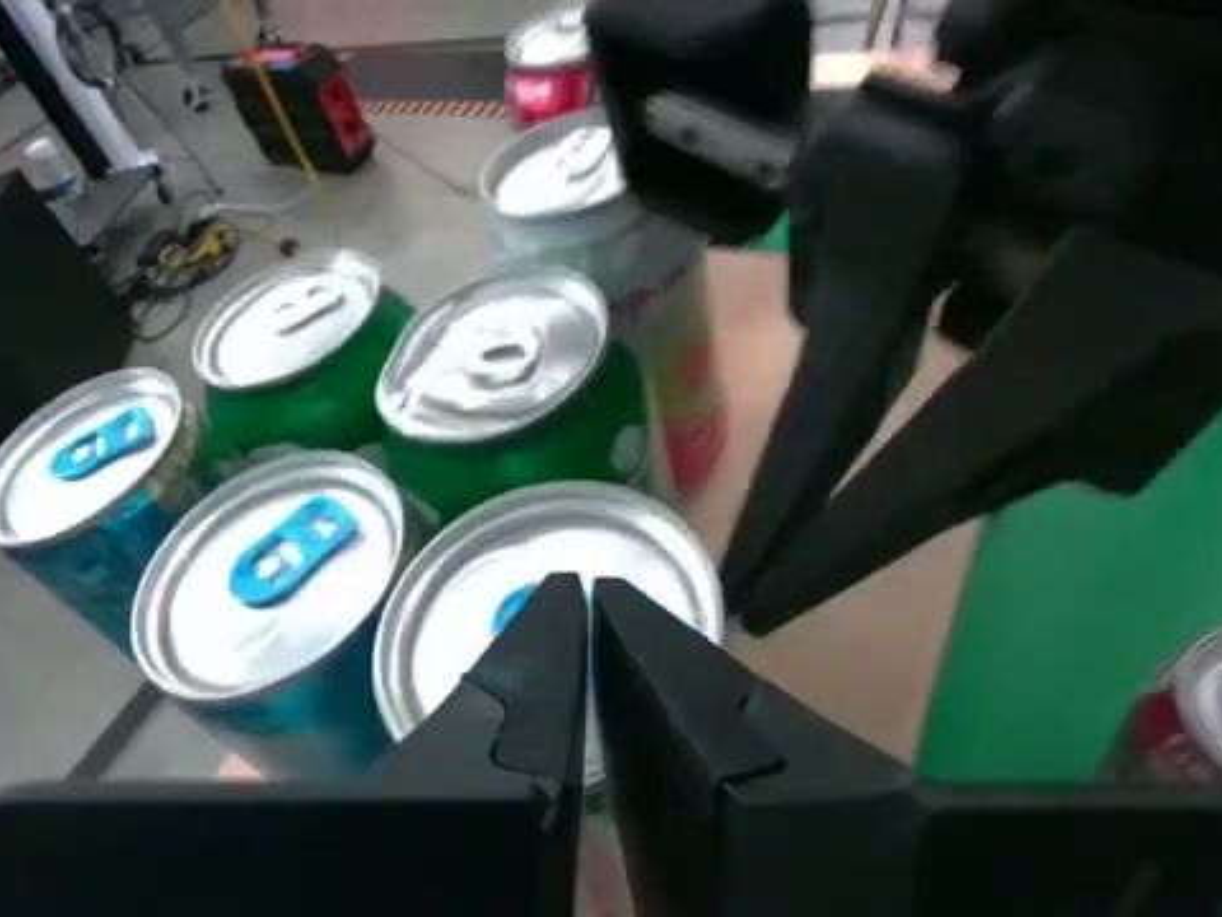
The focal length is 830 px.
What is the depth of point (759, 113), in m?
0.17
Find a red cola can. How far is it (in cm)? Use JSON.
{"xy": [1220, 727], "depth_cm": 22.2}
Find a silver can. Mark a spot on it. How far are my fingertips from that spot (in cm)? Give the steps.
Where the fingertips would meet: at (587, 610), depth ≈ 11.0 cm
Silver can: at (281, 561), depth ≈ 14.1 cm
Ahead = object depth − fingertip depth = 14.1 − 11.0 = 3.1 cm
Right of the fingertips ≈ -4.9 cm
Down from the fingertips ≈ -0.3 cm
Total distance = √(ahead² + right² + down²) = √(3.1² + (-4.9)² + (-0.3)²) = 5.8 cm
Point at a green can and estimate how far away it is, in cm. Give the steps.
Location: (512, 390)
Edge pixels: (380, 412), (638, 367)
Size in pixels = √((638 − 380)² + (412 − 367)²) = 262 px
Real size ≈ 5.7 cm
Depth = focal length × real size ÷ size in pixels = 830 × 5.7 ÷ 262 = 18.1 cm
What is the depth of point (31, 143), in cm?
301.3
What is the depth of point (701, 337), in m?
0.25
